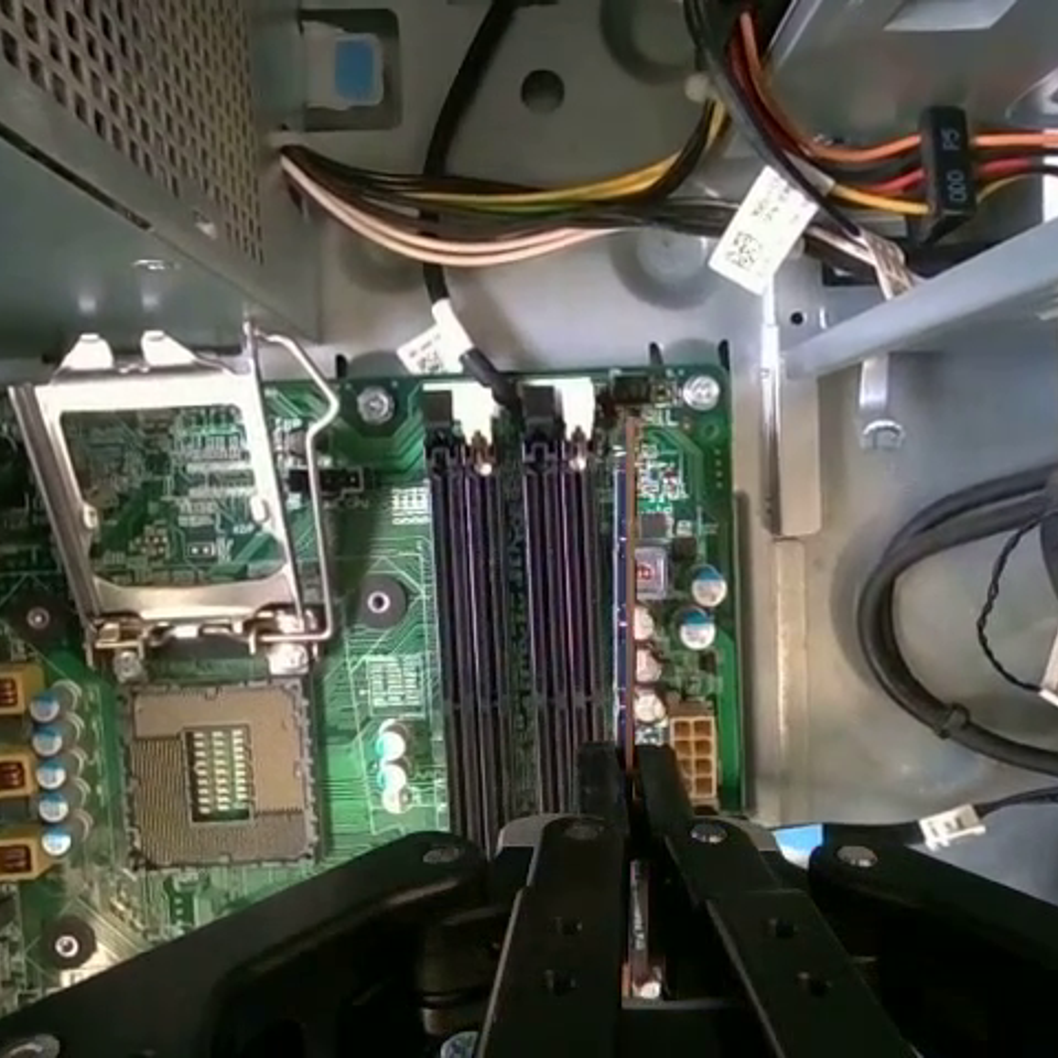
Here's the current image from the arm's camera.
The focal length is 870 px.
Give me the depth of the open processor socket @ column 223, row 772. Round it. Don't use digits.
eight inches
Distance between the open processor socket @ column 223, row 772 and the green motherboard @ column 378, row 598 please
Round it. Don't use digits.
two inches
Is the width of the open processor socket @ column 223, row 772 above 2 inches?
no
